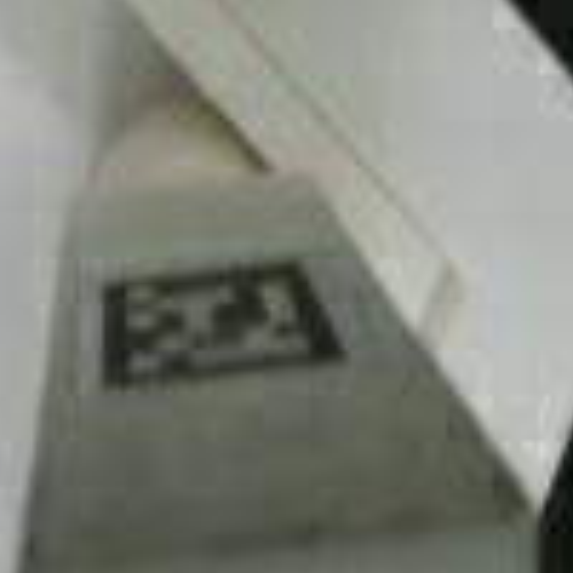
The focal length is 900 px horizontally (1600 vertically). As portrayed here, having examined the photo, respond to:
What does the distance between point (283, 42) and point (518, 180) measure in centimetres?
3.3

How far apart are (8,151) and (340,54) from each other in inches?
2.09

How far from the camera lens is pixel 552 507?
164mm

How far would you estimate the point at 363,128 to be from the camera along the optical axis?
119mm

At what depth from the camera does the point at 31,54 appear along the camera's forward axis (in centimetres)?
13.4

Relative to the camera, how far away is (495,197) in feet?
0.407

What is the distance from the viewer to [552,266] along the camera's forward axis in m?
0.127

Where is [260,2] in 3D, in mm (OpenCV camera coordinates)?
(-3, -20, 115)

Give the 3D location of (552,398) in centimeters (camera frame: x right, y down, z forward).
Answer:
(3.6, 0.9, 12.9)

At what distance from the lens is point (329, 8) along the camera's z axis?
116 millimetres

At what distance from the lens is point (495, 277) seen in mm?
126

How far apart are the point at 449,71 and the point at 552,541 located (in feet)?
0.212

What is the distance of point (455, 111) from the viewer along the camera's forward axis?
4.78 inches

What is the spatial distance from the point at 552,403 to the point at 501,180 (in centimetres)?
1.9

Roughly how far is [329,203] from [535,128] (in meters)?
0.032

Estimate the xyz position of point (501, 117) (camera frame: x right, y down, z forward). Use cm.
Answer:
(2.8, -1.3, 12.3)

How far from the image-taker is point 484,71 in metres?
0.121
